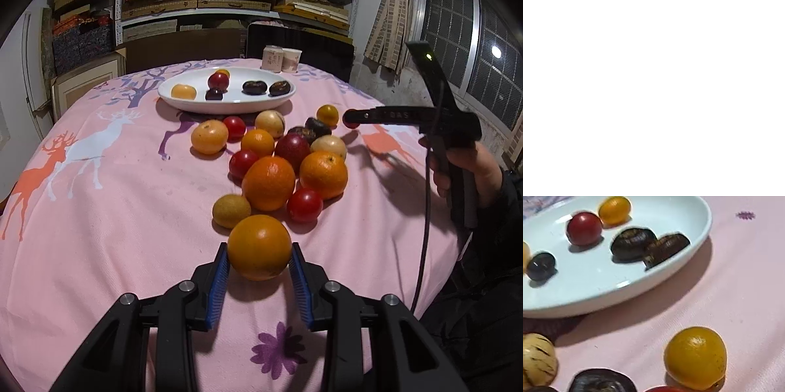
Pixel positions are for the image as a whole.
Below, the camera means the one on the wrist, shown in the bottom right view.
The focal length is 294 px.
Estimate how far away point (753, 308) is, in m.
0.215
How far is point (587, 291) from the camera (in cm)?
24.9
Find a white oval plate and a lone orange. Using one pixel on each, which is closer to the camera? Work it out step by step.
White oval plate: at (685, 202), depth ≈ 31.0 cm
Lone orange: at (696, 358), depth ≈ 15.9 cm
Depths: 15.9 < 31.0
Closer to the camera: lone orange
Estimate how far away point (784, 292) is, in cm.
22.2
